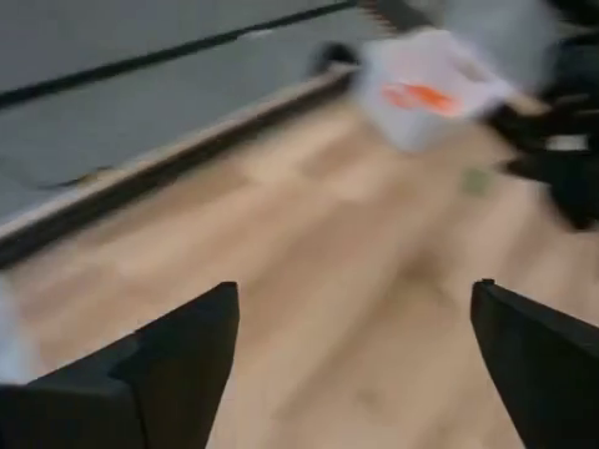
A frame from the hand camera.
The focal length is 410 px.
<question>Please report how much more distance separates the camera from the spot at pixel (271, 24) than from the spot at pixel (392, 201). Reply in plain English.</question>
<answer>Close to 1664 millimeters.</answer>
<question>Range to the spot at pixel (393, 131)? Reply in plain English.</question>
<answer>I'd estimate 531 millimeters.</answer>
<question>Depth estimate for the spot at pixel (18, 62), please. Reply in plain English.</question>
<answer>Estimated at 1535 millimeters.</answer>
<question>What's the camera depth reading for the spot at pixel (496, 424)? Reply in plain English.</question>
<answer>Somewhere near 361 millimeters.</answer>
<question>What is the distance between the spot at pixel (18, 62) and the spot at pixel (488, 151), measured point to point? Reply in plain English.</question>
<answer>1690 millimeters</answer>
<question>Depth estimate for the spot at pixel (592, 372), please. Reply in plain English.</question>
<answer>Roughly 63 millimeters.</answer>
